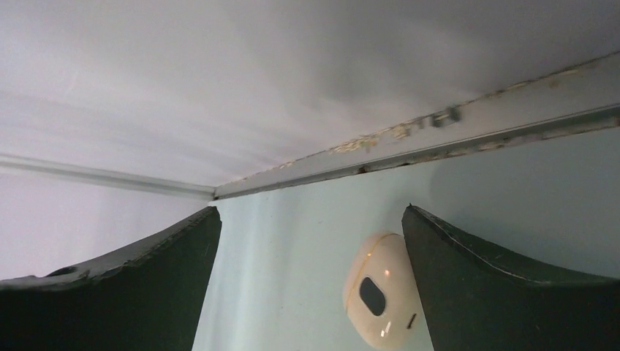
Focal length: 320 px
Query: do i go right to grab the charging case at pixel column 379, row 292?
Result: Yes.
